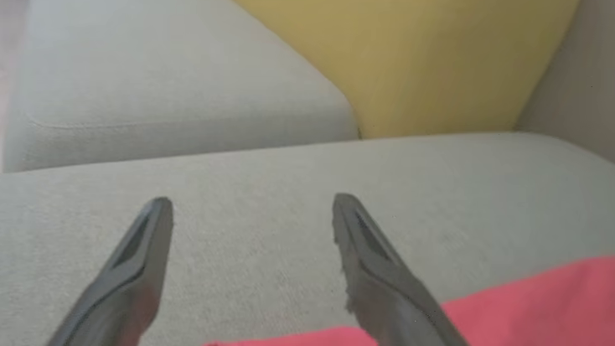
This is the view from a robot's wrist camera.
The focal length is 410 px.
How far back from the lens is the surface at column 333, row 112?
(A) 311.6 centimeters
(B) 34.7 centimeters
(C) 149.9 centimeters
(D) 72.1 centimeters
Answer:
D
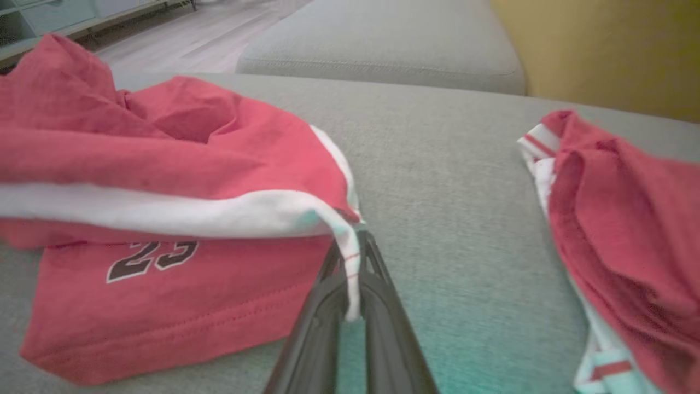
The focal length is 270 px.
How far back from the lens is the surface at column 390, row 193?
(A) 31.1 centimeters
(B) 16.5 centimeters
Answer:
B
